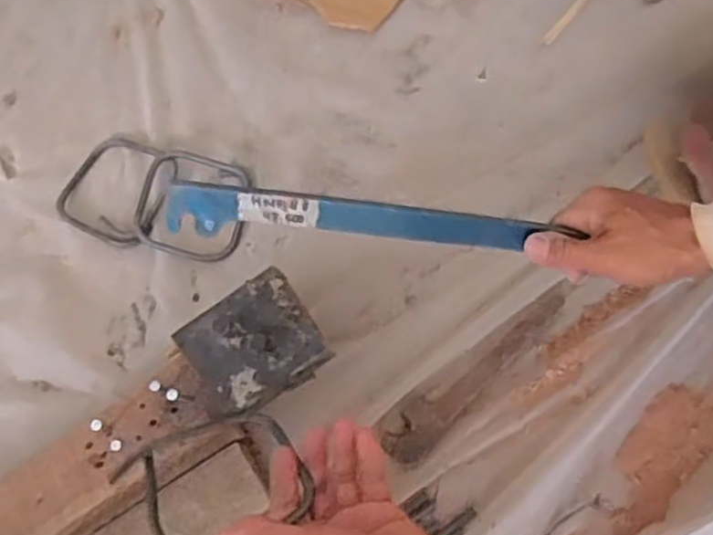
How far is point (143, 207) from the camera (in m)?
0.666
